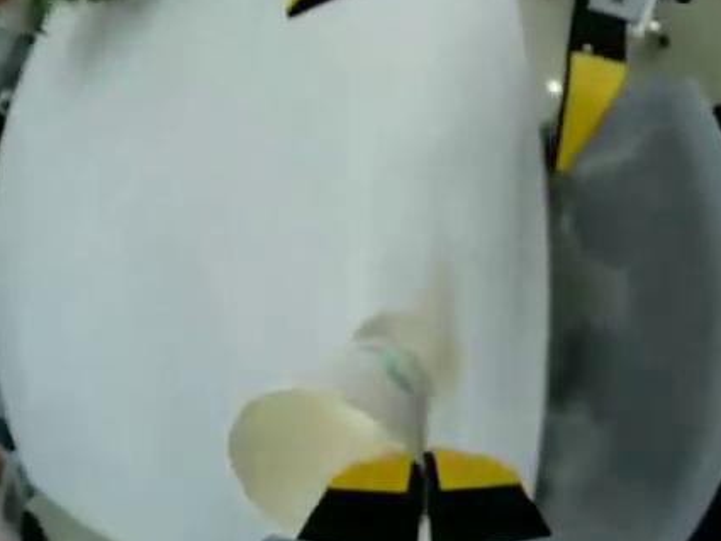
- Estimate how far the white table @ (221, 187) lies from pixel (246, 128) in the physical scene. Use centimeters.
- I'd say 7.0 cm.
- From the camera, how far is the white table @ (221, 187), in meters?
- 0.368 m from the camera.
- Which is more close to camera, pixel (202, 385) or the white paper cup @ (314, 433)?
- The white paper cup @ (314, 433) sits closer.
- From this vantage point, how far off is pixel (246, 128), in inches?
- Its depth is about 14.3 in.
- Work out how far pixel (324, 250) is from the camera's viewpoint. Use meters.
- Estimated at 0.343 m.
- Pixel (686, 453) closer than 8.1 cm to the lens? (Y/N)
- N
